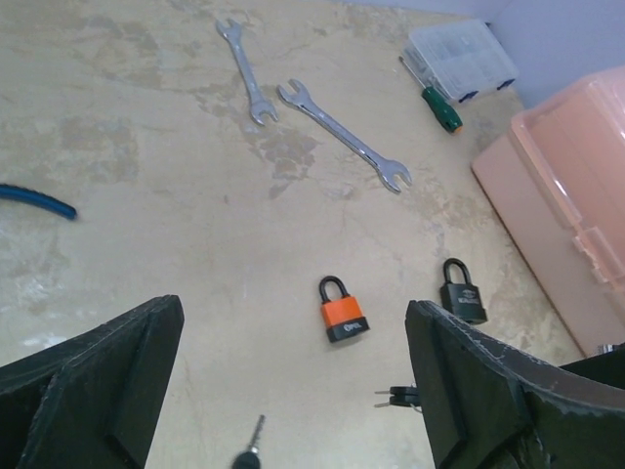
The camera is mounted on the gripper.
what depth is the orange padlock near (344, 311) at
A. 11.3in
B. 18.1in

B

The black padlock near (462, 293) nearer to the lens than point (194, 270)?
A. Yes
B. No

B

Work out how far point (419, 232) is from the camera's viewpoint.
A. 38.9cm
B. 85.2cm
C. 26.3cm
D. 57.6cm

D

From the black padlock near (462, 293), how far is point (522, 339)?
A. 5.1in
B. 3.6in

A

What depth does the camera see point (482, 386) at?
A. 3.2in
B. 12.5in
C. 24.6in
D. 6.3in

A

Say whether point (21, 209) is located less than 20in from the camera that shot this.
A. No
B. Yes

B

